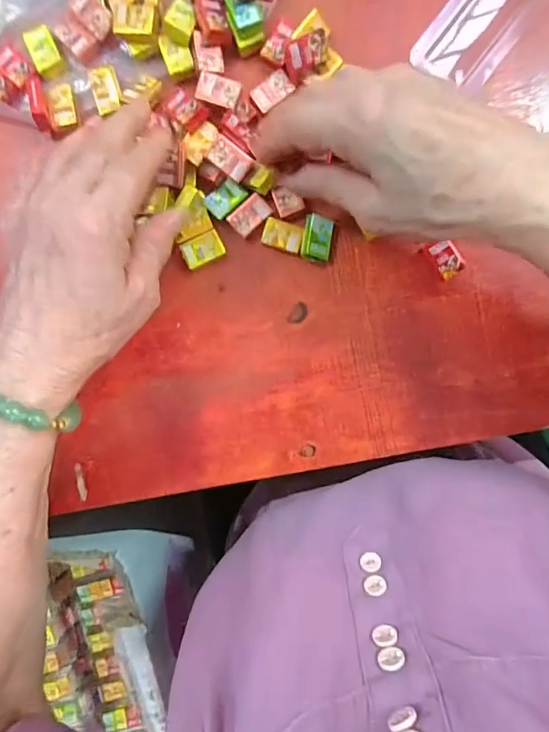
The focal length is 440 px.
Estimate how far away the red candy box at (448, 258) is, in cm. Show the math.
Edge pixels: (437, 242), (455, 275)
Actual span ≈ 2.3 cm
Span in pixels = √((455 - 437)² + (275 - 242)²) = 38 px
Distance = focal length · actual span / span in pixels = 440 · 2.3 / 38 = 26.6 cm
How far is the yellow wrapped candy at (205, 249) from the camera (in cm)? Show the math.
Edge pixels: (183, 259), (222, 241)
Actual span ≈ 2.7 cm
Span in pixels = √((222 - 183)² + (259 - 241)²) = 43 px
Distance = focal length · actual span / span in pixels = 440 · 2.7 / 43 = 27.6 cm
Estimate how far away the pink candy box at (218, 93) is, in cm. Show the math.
Edge pixels: (197, 84), (239, 98)
Actual span ≈ 2.7 cm
Span in pixels = √((239 - 197)² + (98 - 84)²) = 44 px
Distance = focal length · actual span / span in pixels = 440 · 2.7 / 44 = 27.0 cm
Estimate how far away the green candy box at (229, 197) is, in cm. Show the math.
Edge pixels: (209, 212), (239, 184)
Actual span ≈ 2.6 cm
Span in pixels = √((239 - 209)² + (212 - 184)²) = 41 px
Distance = focal length · actual span / span in pixels = 440 · 2.6 / 41 = 27.9 cm
